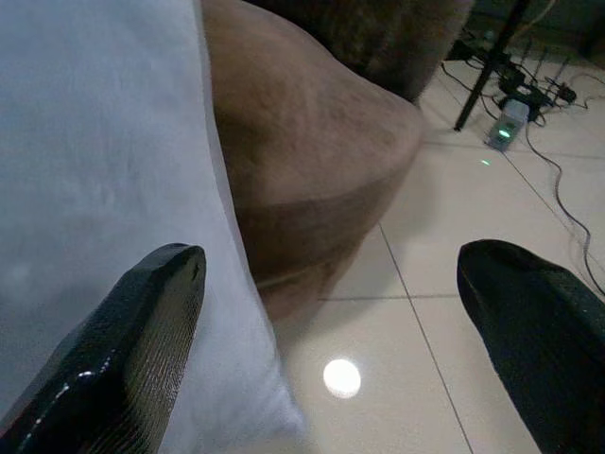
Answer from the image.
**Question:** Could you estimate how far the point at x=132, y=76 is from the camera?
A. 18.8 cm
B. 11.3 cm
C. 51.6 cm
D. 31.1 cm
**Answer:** A

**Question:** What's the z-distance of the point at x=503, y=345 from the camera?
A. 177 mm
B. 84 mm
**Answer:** B

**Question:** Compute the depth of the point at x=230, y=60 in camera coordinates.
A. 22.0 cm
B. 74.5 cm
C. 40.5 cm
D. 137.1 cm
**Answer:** C

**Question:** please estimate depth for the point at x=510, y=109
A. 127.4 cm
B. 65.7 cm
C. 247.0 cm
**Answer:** A

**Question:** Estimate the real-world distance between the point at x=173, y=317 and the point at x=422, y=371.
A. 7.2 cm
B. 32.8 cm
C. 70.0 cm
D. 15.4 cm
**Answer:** C

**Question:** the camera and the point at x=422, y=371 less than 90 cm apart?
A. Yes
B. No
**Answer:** A

